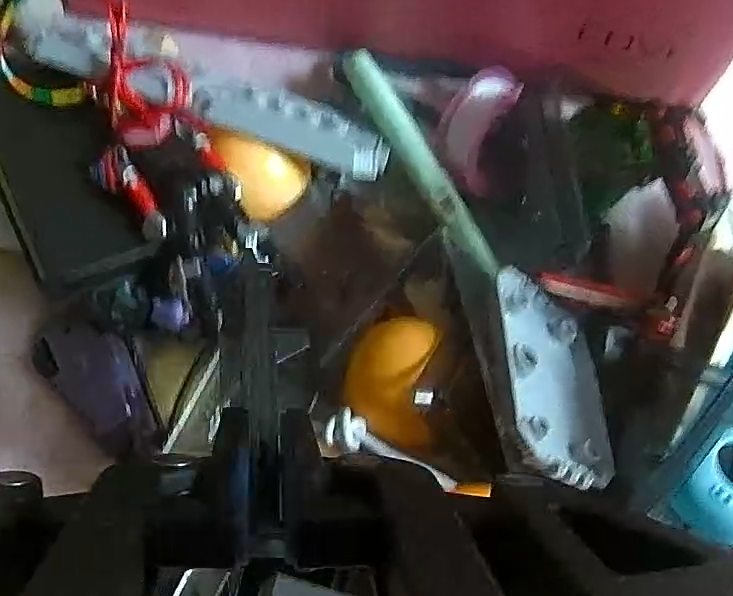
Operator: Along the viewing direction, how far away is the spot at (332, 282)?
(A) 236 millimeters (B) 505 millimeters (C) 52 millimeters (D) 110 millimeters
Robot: (A) 236 millimeters
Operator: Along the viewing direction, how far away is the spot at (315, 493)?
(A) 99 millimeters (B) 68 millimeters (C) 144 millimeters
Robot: (A) 99 millimeters
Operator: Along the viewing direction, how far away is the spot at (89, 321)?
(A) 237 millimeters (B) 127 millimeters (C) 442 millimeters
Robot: (A) 237 millimeters
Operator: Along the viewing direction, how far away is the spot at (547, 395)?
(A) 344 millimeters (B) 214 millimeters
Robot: (B) 214 millimeters
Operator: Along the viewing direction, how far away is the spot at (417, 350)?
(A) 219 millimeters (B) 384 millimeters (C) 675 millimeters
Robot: (A) 219 millimeters
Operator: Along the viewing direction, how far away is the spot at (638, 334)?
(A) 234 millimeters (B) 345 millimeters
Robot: (A) 234 millimeters
